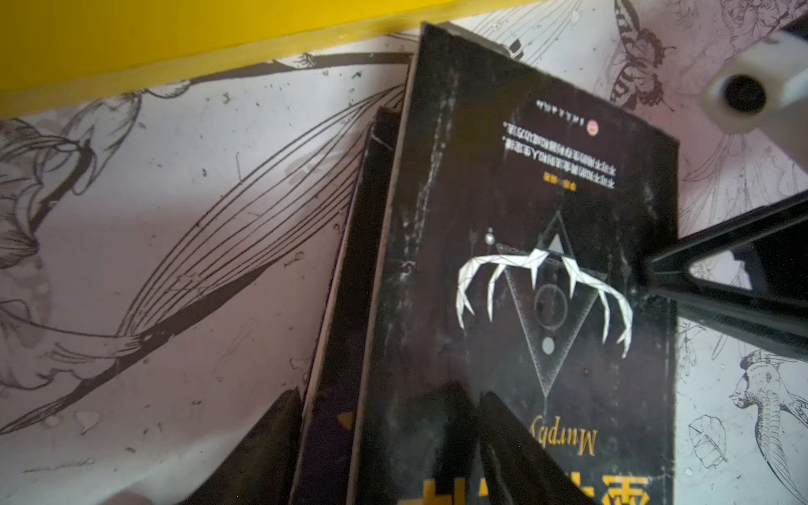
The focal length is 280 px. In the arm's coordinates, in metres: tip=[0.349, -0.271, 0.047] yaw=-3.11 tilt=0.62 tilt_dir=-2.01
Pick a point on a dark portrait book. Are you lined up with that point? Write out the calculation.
Dark portrait book: pixel (531, 200)
Spot straight below the gripper: (386, 410)
Error right in the picture ~ 0.061 m
Error up in the picture ~ 0.070 m
Picture right, in the arm's axes = (cos(yaw), sin(yaw)) = (cos(-3.11), sin(-3.11)) = (-1.000, -0.032)
Picture up, in the arm's axes = (-sin(yaw), cos(yaw)) = (0.032, -1.000)
Move = error right * picture right + error up * picture up = 0.061 * (-1.000, -0.032) + 0.070 * (0.032, -1.000) = (-0.059, -0.072) m
Goal = tip + move = (0.349, -0.271) + (-0.059, -0.072) = (0.290, -0.343) m
Length of the move = sqrt((-0.059)**2 + (-0.072)**2) = 0.093 m
Lined up (within 0.02 m)? 0.093 >= 0.02, so no
